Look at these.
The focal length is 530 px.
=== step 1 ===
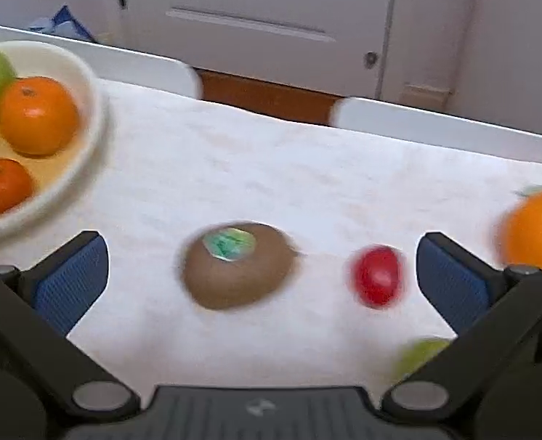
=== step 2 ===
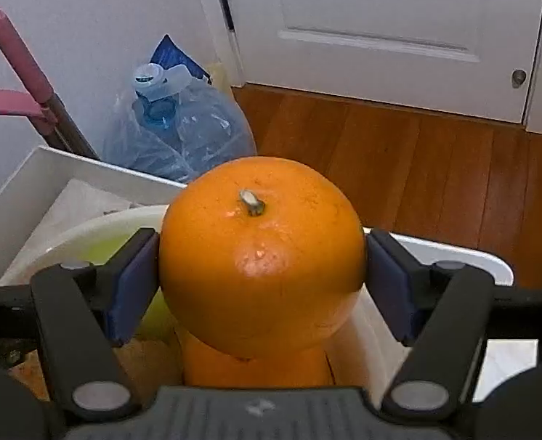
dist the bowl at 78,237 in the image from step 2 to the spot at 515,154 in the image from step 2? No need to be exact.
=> About 117 cm
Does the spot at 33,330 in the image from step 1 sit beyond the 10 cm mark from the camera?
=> Nope
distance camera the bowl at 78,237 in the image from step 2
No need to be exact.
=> About 26 cm
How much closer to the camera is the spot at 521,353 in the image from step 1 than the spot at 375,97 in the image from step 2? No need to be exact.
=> 128 cm
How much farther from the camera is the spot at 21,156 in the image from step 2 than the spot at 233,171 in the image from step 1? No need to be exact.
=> 51 cm
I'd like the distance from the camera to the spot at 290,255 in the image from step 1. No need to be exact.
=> About 30 cm
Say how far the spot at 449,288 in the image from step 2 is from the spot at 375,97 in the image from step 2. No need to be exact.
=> About 132 cm
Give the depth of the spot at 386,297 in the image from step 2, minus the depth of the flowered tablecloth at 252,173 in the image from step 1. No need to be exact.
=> -24 cm
